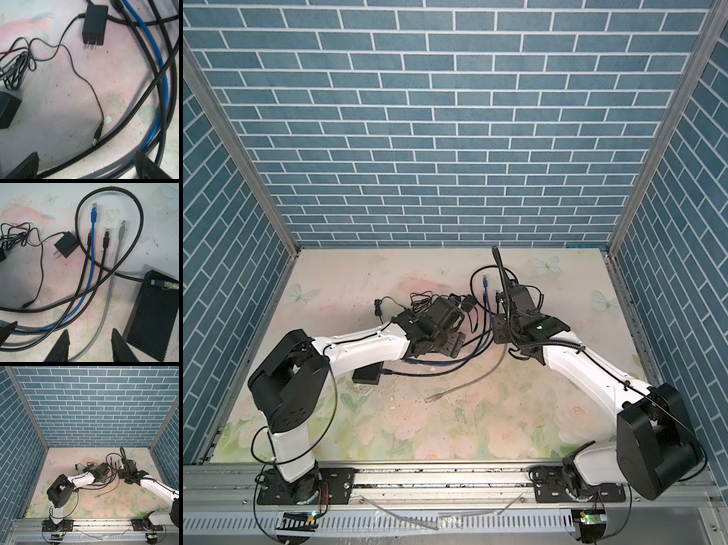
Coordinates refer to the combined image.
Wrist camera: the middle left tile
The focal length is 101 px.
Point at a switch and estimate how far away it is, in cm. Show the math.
Position in the image: (155, 314)
Edge pixels: (142, 351), (169, 277)
Span in the image = √((169 − 142)² + (351 − 277)²) = 79 px
True span ≈ 13.9 cm
Depth = focal length × true span ÷ span in the image = 101 × 13.9 ÷ 79 = 17.8 cm
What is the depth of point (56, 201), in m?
0.306
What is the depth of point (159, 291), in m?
0.192
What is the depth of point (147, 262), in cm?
23.7
